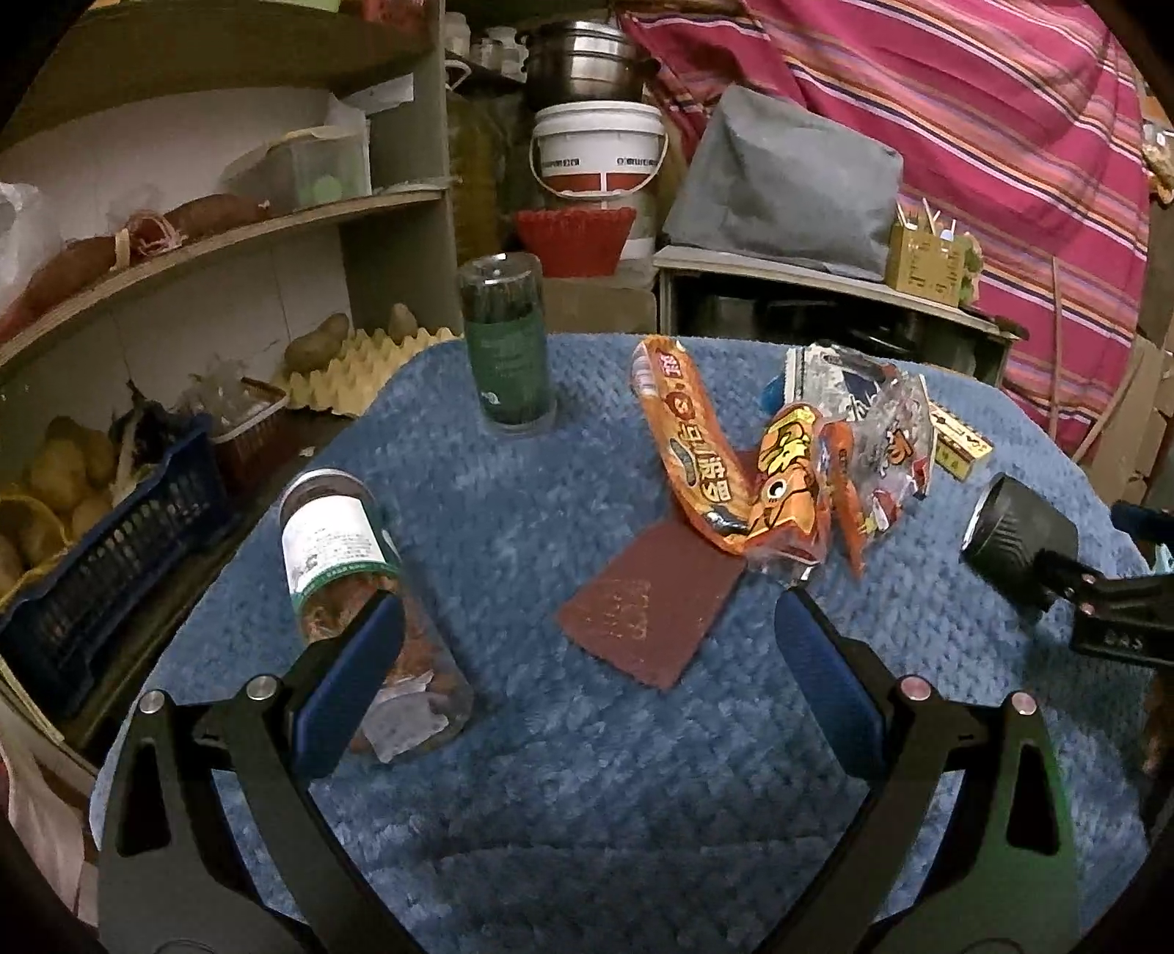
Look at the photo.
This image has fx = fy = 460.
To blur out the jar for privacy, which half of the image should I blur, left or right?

Left

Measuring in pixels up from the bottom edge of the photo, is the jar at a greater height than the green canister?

No

